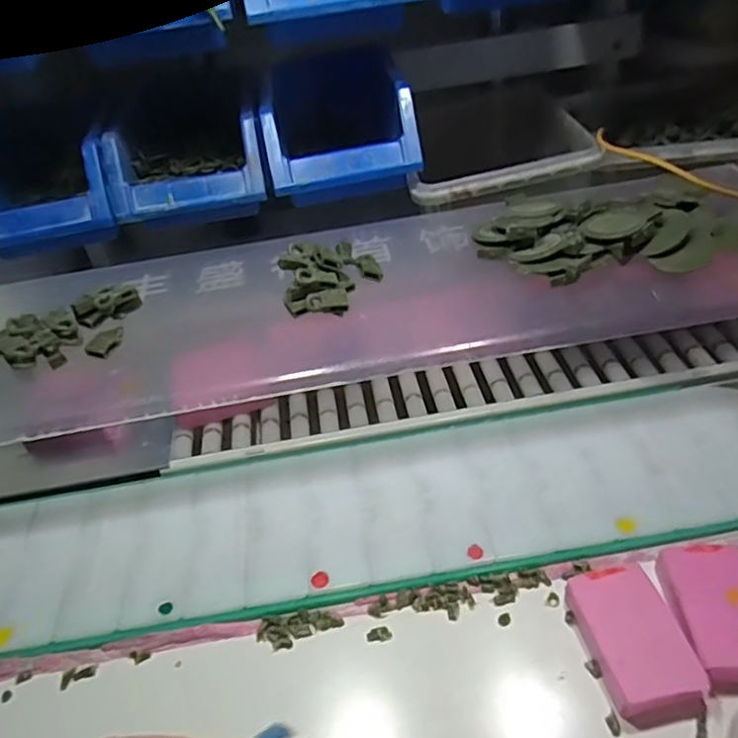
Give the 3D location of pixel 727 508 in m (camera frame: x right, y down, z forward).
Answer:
(0.224, 0.088, 0.392)

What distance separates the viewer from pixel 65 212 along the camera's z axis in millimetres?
507

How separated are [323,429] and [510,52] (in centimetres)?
43.4

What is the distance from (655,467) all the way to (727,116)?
40.8cm

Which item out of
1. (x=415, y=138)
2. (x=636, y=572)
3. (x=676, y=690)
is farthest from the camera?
(x=415, y=138)

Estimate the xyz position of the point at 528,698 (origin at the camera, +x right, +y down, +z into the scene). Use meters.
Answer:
(0.083, 0.171, 0.325)

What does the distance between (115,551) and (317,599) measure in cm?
14.0

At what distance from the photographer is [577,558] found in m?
0.380

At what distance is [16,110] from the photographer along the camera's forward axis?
55.2 cm

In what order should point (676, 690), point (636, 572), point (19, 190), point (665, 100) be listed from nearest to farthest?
point (676, 690) → point (636, 572) → point (19, 190) → point (665, 100)

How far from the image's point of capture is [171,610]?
1.234 feet

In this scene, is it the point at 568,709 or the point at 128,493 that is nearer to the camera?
the point at 568,709

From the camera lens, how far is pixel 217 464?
0.464 metres

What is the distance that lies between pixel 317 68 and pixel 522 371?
330 millimetres

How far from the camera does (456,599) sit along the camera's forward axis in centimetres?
36.9

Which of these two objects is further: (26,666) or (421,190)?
(421,190)

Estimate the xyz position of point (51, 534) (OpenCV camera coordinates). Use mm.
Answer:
(-216, 113, 426)

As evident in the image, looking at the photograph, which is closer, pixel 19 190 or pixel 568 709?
pixel 568 709

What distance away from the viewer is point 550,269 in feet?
1.380

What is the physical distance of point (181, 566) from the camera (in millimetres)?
396

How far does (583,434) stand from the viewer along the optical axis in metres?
0.443

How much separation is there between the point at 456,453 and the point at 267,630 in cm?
17.0

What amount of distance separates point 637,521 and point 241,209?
0.388 m
